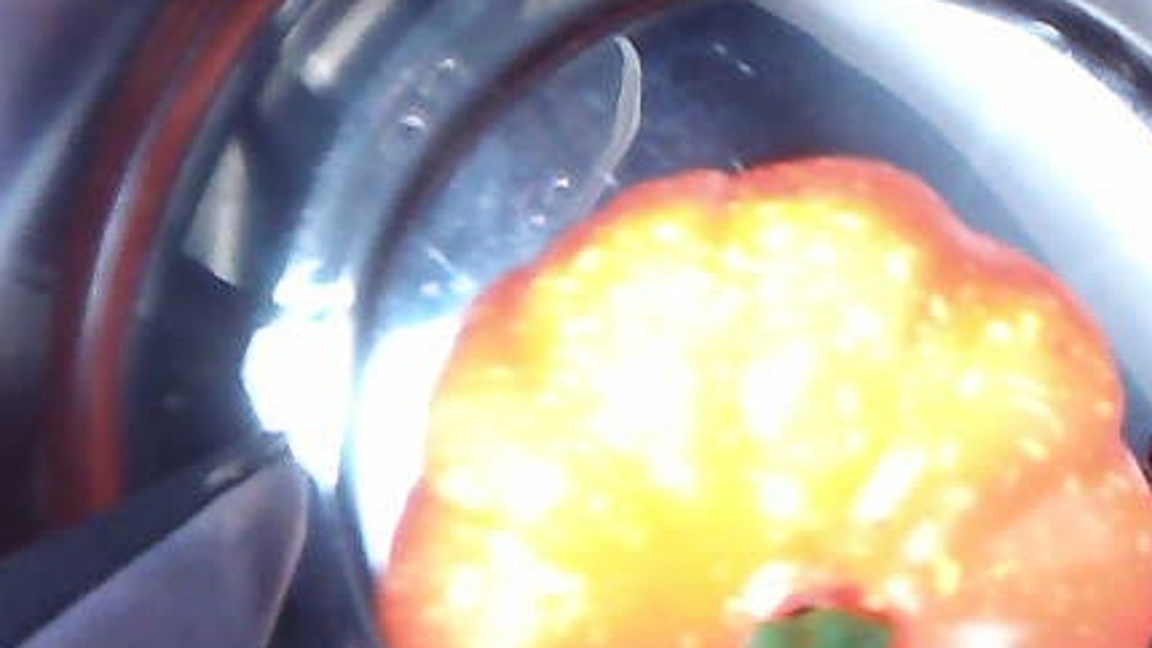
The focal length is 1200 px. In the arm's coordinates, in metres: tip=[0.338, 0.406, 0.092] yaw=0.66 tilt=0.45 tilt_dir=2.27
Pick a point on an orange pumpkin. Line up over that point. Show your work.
Orange pumpkin: at (762, 394)
Spot straight below the gripper: (727, 459)
Gap right in the image ≈ 0.002 m
Gap up in the image ≈ 0.010 m
Image right, in the arm's axes = (cos(yaw), sin(yaw)) = (cos(0.66), sin(0.66)) = (0.790, 0.613)
Image up, in the arm's axes = (-sin(yaw), cos(yaw)) = (-0.613, 0.790)
Move = gap right × image right + gap up × image up = 0.002 × (0.790, 0.613) + 0.010 × (-0.613, 0.790) = (-0.005, 0.009) m
New position = tip + move = (0.338, 0.406) + (-0.005, 0.009) = (0.333, 0.415) m
Distance to move = √((-0.005)² + 0.009²) = 0.010 m
Lined up already (within 0.02 m)? 0.010 < 0.02, so yes
